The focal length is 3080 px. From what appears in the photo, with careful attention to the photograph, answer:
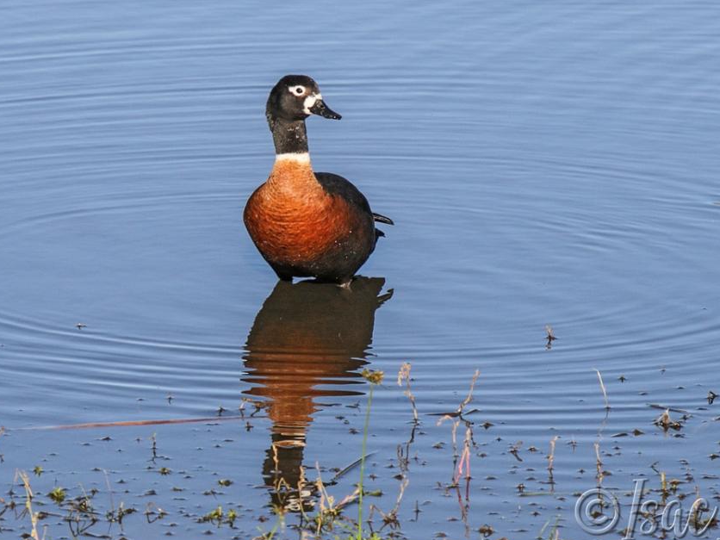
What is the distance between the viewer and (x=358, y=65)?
3016cm

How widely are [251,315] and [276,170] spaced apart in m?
1.06

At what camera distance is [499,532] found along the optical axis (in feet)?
43.1

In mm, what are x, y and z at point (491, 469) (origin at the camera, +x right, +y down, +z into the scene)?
(624, 949, 14617)

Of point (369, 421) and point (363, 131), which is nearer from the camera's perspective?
point (369, 421)

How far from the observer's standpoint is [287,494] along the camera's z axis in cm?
1403

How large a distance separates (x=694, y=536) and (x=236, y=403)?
4.29m

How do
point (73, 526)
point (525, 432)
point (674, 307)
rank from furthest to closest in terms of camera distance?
1. point (674, 307)
2. point (525, 432)
3. point (73, 526)

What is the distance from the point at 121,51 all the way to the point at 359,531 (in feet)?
62.2

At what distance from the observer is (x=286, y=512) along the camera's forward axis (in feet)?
44.5

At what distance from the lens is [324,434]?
15.8 meters

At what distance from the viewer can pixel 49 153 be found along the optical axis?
87.8 feet

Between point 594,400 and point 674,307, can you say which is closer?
point 594,400

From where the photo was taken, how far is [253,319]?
19995mm

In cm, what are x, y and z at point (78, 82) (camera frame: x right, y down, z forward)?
(-271, -181, 2971)

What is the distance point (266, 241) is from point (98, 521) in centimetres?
718

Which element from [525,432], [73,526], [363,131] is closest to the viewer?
[73,526]

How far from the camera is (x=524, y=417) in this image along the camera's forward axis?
16059 millimetres

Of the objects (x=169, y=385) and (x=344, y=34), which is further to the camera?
(x=344, y=34)

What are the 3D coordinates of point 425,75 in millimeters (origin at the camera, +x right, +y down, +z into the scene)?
(636, -1878, 29673)

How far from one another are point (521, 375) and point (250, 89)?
12.4 m

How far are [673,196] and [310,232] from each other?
15.3 ft

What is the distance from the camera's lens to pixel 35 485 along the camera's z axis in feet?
46.7
